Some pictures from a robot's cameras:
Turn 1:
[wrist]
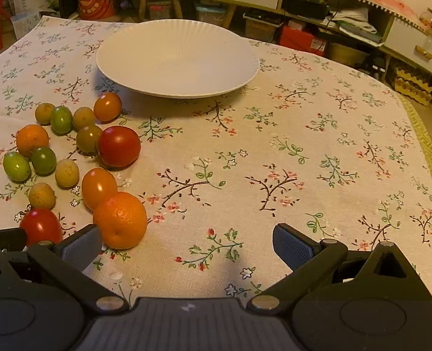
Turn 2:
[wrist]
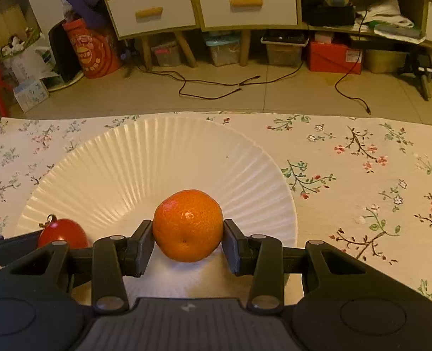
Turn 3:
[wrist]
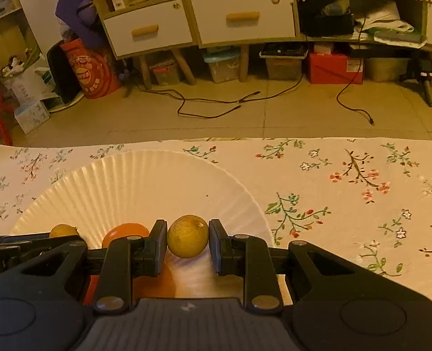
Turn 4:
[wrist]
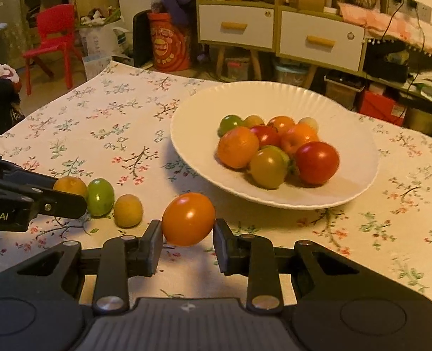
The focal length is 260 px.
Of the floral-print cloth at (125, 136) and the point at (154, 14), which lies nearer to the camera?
floral-print cloth at (125, 136)
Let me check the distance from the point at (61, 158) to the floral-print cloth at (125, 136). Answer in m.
0.084
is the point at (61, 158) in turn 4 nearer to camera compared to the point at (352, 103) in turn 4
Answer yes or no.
Yes.
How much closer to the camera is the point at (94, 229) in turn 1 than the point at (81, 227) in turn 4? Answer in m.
0.090
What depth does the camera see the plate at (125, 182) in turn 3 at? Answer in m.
0.208
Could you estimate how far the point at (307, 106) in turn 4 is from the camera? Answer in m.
0.303
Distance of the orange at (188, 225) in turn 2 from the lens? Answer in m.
0.127
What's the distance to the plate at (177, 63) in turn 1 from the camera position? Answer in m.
0.346
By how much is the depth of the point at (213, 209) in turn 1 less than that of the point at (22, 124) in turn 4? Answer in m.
0.115
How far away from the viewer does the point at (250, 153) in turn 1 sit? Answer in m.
0.267
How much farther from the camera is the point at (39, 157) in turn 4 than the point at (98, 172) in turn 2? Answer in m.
0.057
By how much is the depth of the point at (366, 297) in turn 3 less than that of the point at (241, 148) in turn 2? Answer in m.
0.148
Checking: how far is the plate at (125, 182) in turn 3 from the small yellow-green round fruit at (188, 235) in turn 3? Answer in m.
0.095
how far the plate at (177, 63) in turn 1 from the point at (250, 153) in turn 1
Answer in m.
0.180
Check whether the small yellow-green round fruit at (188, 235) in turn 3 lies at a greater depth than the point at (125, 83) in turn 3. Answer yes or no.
No.
